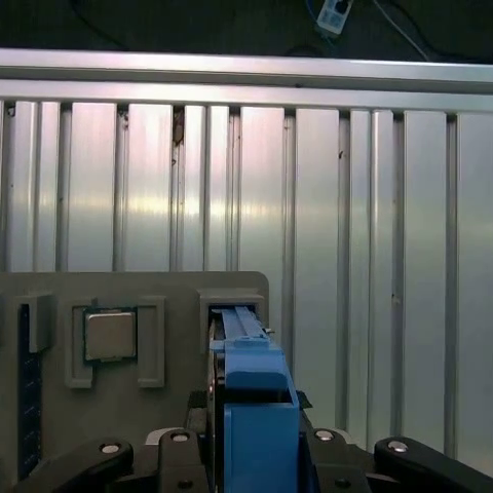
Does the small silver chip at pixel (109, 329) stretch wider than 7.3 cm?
no
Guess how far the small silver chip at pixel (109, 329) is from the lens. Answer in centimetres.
27 cm
